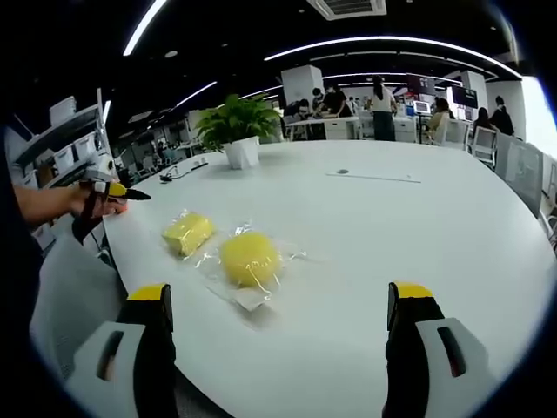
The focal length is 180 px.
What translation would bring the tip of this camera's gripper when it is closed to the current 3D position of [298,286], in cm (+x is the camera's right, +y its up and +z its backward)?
(1.2, -5.0, -9.2)

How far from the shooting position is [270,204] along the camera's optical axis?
43.9cm

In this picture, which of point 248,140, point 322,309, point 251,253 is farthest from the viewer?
point 248,140

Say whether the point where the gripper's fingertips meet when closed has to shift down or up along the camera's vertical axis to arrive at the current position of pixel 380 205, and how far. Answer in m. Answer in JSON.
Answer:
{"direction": "up", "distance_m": 0.054}

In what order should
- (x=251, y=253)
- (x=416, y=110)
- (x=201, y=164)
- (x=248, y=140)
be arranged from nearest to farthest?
(x=251, y=253)
(x=248, y=140)
(x=201, y=164)
(x=416, y=110)

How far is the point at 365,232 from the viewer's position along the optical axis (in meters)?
0.28

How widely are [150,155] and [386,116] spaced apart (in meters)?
6.81

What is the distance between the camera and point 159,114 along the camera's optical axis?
486.7 centimetres

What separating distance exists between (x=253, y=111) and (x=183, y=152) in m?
5.69

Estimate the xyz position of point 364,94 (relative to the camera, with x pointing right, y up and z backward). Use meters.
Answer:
(3.047, 4.018, -5.247)

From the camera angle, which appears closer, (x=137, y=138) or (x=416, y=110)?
(x=416, y=110)

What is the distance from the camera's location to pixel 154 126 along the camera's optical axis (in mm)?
5017

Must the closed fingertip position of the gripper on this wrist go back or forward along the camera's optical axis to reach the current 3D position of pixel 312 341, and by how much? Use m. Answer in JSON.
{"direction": "forward", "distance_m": 0.021}

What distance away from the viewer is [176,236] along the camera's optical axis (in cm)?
30.7

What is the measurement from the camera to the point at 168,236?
31.7 centimetres

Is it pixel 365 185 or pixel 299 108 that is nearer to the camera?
pixel 365 185

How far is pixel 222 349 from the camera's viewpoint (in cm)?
15.0

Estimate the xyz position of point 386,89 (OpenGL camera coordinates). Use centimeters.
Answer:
(154.9, 168.5, -192.7)

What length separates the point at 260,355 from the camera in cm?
14.2

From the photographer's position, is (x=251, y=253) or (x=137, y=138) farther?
(x=137, y=138)

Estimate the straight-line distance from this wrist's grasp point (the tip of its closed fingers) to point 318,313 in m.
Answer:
0.09

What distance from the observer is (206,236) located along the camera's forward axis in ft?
1.13

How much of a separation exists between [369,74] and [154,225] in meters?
6.95

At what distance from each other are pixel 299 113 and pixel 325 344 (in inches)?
177.48

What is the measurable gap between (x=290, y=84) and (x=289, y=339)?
622.7 centimetres

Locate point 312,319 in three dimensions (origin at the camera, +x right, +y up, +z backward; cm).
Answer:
(3.6, -12.7, -17.4)

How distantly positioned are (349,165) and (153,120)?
7003 mm
